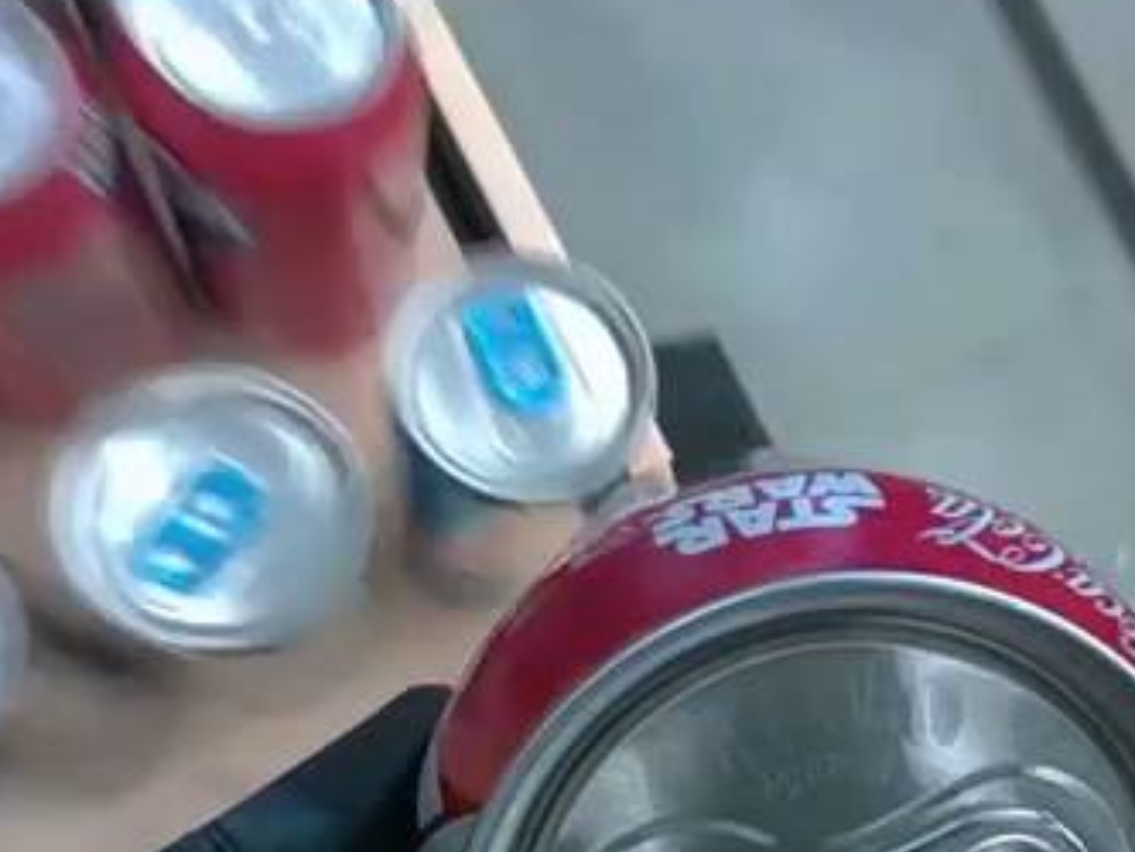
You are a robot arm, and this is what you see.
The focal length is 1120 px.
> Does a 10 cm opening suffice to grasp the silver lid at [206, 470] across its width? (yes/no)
yes
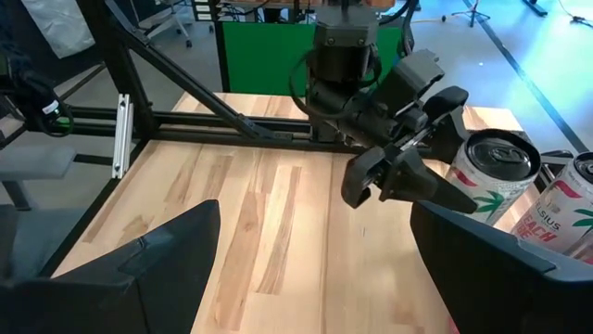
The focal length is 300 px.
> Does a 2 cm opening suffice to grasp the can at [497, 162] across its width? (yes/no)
no
